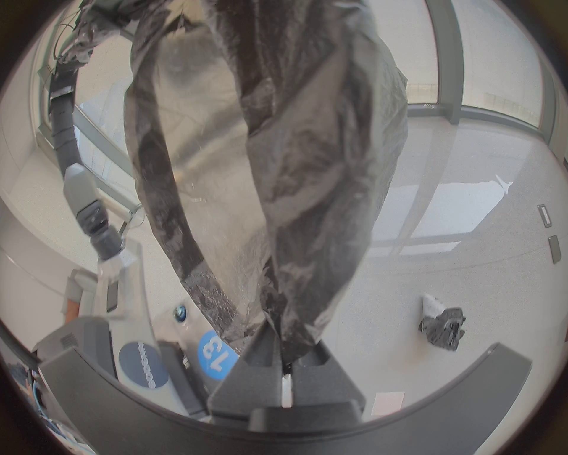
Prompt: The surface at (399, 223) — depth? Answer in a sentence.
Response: It's roughly 44.7 cm from the lens.

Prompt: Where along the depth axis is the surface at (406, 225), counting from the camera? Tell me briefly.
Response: Close to 43.3 cm.

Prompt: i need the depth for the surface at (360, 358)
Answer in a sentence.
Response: It's 30.9 cm away.

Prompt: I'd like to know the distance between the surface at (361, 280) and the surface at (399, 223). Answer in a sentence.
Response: They're about 23.9 cm apart.

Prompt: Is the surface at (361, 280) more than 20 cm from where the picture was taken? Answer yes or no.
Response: Yes

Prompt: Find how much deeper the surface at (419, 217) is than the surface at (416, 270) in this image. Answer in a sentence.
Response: The surface at (419, 217) is 6.3 cm farther back.

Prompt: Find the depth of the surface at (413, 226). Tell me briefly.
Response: Approximately 42.1 cm.

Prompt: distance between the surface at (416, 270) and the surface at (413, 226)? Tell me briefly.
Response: Roughly 15.3 cm in a straight line.

